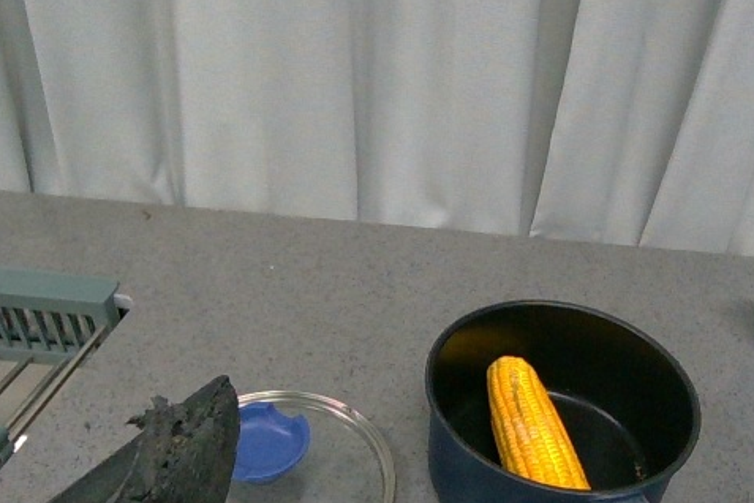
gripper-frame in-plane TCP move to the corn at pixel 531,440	Right: 4.6 cm / down: 20.5 cm.
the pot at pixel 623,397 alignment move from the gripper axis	Right: 12.4 cm / down: 23.3 cm.
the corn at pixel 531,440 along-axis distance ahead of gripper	20.4 cm.
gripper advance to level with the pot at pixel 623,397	27.6 cm.
